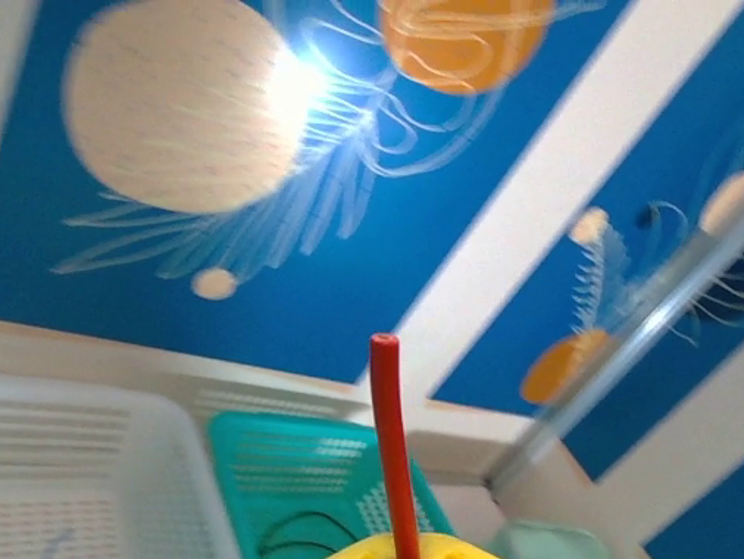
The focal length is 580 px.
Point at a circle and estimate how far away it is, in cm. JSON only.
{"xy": [171, 91], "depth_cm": 41.6}
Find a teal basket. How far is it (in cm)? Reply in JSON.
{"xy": [302, 486], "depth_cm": 69.0}
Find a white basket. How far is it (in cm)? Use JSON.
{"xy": [83, 545], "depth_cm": 49.9}
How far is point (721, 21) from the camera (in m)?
0.579
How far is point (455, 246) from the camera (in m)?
0.634
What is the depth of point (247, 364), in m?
0.626
